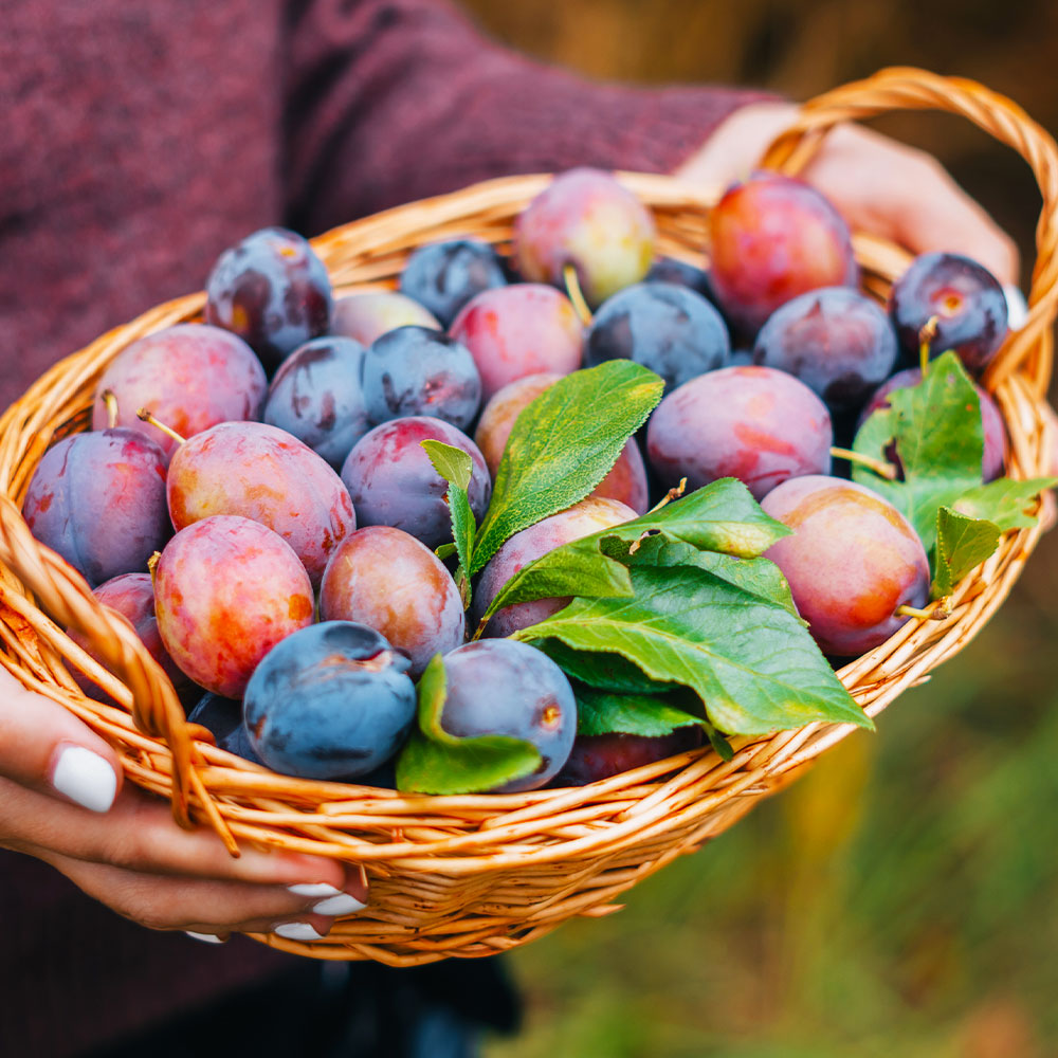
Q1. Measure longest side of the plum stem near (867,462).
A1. ~1.9 cm.

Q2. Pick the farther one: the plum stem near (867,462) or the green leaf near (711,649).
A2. The plum stem.

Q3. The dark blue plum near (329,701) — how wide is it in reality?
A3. ~3.6 cm.

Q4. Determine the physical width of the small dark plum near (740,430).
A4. ~3.5 cm.

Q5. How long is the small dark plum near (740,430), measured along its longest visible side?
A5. ~4.9 cm.

